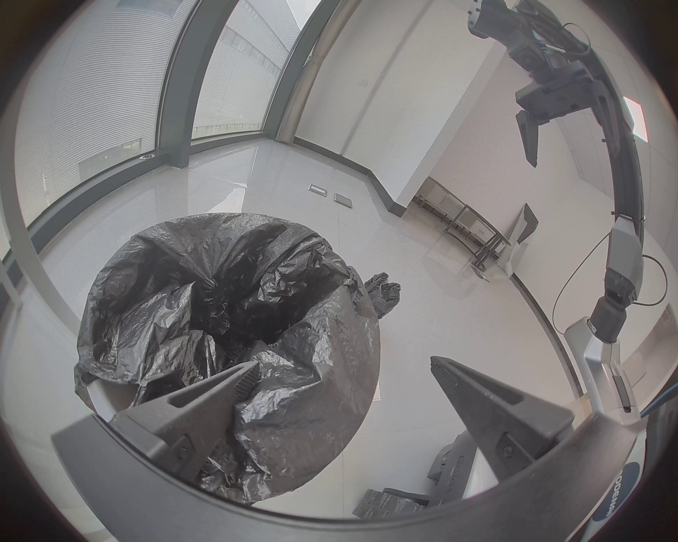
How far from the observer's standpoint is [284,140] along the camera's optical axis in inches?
67.62

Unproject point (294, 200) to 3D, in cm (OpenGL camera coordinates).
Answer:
(-20.8, 34.1, -81.8)

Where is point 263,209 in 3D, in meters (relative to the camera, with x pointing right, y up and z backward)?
(-0.288, 0.245, -0.656)

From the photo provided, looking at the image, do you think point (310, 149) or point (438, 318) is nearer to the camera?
point (438, 318)

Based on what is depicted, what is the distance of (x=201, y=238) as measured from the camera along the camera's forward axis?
153mm

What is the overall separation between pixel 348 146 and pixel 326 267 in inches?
96.38

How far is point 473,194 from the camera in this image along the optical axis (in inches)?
86.98

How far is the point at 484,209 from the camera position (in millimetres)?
2336

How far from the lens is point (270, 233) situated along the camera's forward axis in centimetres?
18.6

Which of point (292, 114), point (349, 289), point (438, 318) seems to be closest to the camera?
point (349, 289)

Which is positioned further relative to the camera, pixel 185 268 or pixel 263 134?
pixel 263 134

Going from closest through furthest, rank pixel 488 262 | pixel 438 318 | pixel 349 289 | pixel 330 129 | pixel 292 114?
pixel 349 289, pixel 438 318, pixel 292 114, pixel 330 129, pixel 488 262

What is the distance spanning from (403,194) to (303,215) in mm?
944

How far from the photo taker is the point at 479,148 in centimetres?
180.5

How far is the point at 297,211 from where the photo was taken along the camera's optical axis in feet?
2.477

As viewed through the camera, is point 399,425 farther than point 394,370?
No

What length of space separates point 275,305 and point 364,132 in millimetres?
2503

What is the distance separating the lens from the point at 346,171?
1.867 metres

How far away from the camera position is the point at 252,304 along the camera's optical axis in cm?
17.6

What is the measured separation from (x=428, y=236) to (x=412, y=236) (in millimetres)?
345

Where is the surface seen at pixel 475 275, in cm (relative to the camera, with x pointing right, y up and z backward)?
(122.5, -2.8, -139.1)

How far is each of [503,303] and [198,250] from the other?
201.1 cm

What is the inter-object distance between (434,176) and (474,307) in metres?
1.973
